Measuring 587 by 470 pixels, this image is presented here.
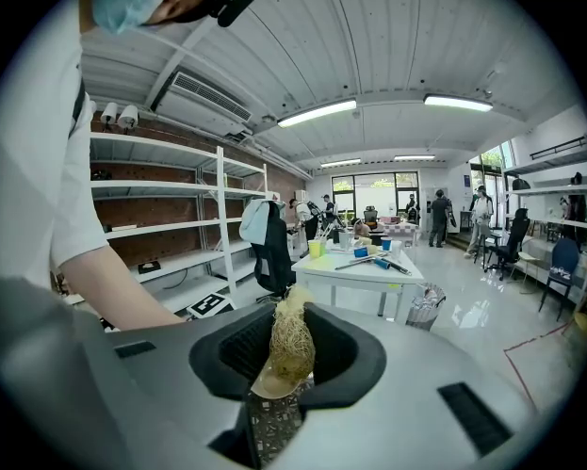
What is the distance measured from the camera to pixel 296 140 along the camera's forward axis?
3.19 meters

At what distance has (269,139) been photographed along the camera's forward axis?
304.8 cm

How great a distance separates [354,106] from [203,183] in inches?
98.30

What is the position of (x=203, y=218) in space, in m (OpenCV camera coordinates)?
(-1.419, -0.266, 2.023)

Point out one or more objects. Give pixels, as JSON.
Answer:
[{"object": "bare forearm", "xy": [113, 285]}]

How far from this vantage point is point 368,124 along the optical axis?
2.35 metres

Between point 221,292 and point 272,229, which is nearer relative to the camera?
point 272,229

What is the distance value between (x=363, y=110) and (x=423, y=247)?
3712 millimetres

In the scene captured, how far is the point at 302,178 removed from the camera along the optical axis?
17.612 ft

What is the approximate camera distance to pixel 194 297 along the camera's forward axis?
4.467ft

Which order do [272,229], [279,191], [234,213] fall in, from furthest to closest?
[279,191]
[234,213]
[272,229]

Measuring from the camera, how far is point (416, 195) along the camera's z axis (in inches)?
157.51

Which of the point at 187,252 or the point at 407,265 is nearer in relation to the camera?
the point at 407,265

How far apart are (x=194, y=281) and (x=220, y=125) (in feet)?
8.02

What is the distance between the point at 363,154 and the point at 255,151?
10.650 ft

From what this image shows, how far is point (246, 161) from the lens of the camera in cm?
285.3

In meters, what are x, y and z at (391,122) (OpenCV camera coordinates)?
(2.049, -2.321, 2.136)

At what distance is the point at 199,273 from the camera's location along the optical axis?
1.96 meters
